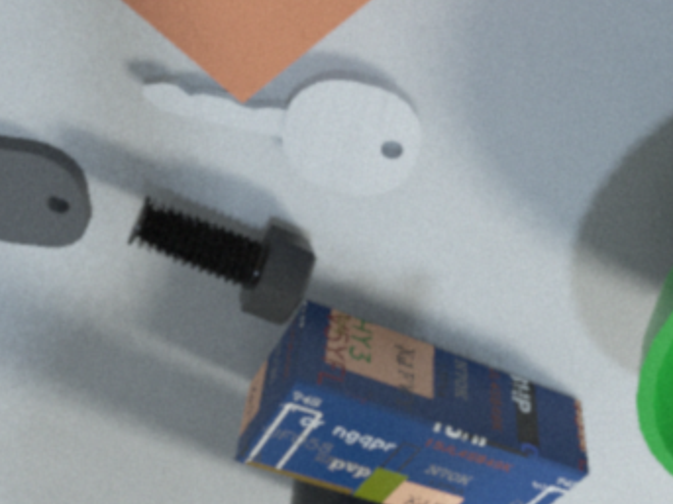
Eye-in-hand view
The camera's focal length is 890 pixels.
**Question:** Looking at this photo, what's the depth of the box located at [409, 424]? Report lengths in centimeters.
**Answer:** Somewhere near 17.9 cm.

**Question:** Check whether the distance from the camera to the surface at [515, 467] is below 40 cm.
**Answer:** yes

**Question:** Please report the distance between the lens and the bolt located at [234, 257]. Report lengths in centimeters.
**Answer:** Roughly 16.7 cm.

